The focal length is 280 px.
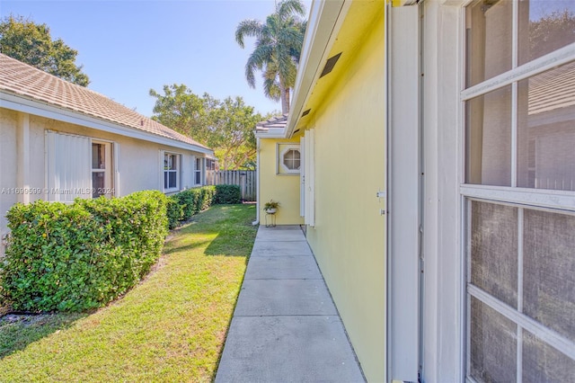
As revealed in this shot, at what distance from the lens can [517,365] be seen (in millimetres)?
1006

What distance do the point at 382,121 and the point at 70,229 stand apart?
393cm

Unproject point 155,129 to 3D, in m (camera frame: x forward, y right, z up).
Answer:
(9.98, -4.70, 2.20)

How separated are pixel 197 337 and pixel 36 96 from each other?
4602 mm

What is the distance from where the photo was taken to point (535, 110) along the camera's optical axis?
36.0 inches

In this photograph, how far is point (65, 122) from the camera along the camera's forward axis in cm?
538

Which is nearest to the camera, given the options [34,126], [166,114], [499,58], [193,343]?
[499,58]

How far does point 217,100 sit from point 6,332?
2338 centimetres

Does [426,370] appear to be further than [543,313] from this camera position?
Yes

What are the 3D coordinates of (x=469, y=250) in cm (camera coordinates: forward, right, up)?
(125, 81, -26)

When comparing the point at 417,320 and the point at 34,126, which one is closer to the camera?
the point at 417,320

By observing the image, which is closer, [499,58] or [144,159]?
[499,58]

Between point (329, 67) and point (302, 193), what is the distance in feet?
13.9

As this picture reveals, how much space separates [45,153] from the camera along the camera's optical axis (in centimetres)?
488

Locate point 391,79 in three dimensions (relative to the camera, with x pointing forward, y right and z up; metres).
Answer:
(1.49, 0.55, 0.59)

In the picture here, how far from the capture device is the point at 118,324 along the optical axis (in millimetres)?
3289

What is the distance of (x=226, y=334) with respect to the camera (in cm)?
313

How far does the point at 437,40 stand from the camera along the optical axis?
4.37 feet

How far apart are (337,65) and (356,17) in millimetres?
1082

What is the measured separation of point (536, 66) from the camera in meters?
0.90

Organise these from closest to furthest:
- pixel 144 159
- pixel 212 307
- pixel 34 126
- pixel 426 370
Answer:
pixel 426 370
pixel 212 307
pixel 34 126
pixel 144 159

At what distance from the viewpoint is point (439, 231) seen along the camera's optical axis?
135cm

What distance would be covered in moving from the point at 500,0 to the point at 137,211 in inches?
185
